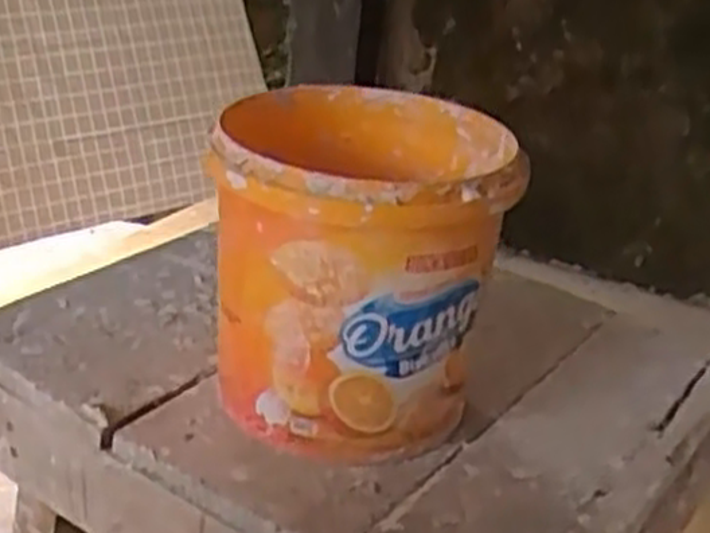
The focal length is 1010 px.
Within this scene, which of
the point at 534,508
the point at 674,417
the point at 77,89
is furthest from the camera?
the point at 77,89

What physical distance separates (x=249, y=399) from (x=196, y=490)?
0.185 ft

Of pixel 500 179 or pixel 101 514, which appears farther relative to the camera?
pixel 101 514

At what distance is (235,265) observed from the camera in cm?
51.4

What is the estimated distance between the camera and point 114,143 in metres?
2.204

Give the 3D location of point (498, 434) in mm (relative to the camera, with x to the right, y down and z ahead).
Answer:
(81, 95, 574)

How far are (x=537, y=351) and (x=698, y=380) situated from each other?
0.100 m

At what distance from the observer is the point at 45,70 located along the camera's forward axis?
6.779 feet

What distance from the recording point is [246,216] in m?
0.487

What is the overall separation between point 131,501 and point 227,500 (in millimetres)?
67

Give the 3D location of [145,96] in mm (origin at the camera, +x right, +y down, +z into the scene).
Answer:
(-469, -381, 2249)

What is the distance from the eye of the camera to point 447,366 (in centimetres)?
53.1

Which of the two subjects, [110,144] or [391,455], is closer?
[391,455]

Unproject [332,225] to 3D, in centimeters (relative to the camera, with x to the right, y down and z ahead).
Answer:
(-1.0, -1.9, 46.3)

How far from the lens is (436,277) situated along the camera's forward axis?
496 mm

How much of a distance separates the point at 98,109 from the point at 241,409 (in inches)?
67.55

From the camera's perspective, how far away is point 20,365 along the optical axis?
1.928 feet

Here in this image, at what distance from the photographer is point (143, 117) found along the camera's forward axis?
7.425 ft

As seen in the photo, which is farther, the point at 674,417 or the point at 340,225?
the point at 674,417

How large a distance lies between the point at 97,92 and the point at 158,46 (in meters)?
0.235

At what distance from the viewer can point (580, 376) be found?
0.649 metres

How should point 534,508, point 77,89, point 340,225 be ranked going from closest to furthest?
point 340,225 → point 534,508 → point 77,89

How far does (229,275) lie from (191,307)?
0.492ft
